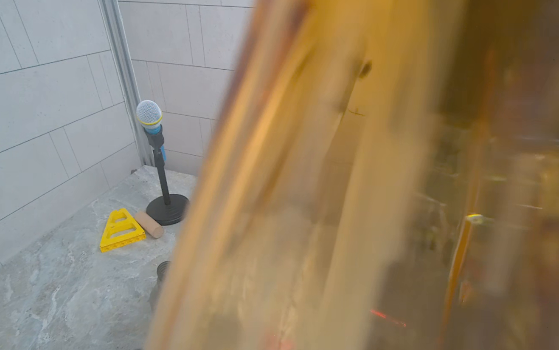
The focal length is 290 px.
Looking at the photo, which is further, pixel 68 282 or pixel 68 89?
pixel 68 89

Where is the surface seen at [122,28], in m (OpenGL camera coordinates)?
(-0.417, 0.360, -0.782)

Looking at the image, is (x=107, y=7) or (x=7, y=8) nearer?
(x=7, y=8)

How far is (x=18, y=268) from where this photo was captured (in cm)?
56.3

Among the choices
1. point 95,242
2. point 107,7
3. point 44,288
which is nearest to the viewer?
point 44,288

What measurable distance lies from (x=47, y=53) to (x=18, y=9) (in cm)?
8.0

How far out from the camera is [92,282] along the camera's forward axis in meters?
0.543

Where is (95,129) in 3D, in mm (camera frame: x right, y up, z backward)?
(-483, 108, -758)

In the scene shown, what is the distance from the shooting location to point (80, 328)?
0.467 meters

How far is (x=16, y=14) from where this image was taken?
56.9 centimetres

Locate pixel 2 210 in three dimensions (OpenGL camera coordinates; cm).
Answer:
(-57.9, -7.1, -59.0)

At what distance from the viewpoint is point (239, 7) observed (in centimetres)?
66.8

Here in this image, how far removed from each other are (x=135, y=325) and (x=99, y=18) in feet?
2.213

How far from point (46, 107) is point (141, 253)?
36.9cm

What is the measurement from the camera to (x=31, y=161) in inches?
24.61

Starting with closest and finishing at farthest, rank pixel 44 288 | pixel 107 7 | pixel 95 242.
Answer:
pixel 44 288 → pixel 95 242 → pixel 107 7

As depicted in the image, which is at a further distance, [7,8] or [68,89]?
[68,89]

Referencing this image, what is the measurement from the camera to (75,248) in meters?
0.609

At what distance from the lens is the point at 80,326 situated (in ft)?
1.537

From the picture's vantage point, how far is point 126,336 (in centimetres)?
45.9

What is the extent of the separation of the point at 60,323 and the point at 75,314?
0.075ft

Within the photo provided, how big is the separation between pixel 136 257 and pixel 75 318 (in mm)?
143

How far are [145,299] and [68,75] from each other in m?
0.519
